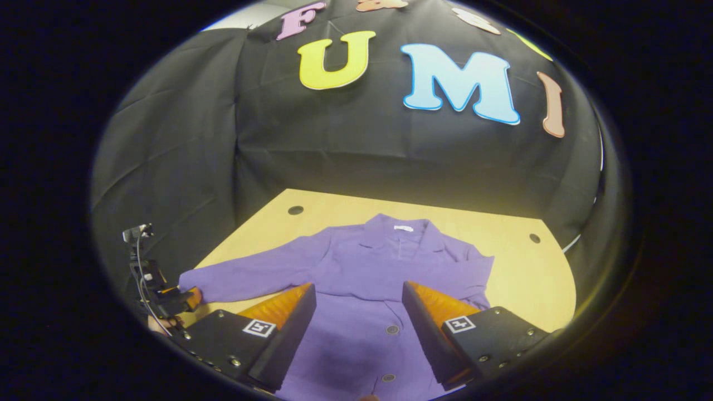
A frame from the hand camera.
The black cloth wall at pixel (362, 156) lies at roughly 58 centimetres from the camera.
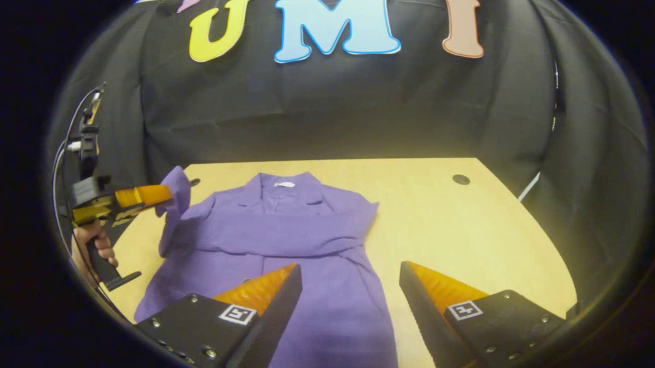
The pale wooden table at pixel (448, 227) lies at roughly 35 centimetres from the camera.
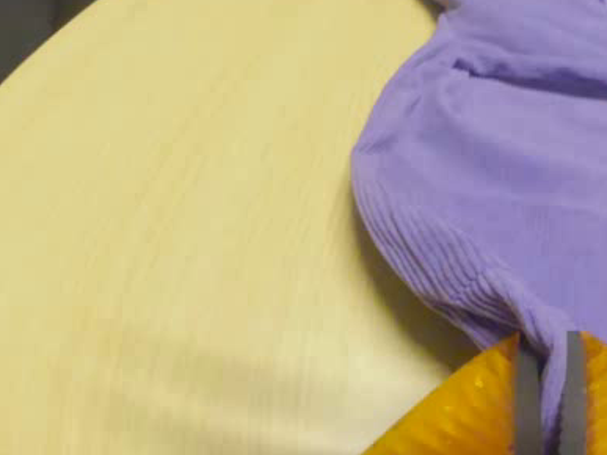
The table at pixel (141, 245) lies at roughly 30 centimetres from the camera.
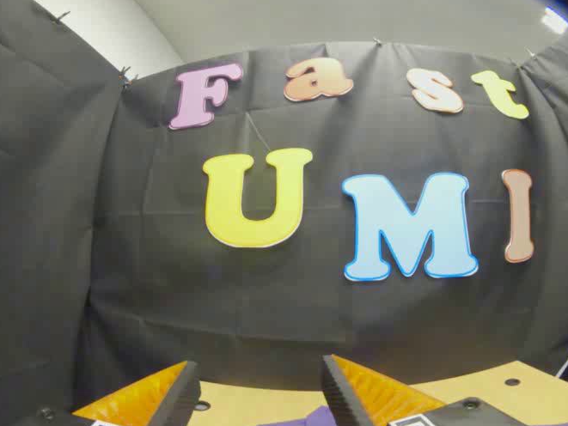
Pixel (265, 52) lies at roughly 118 centimetres from the camera.
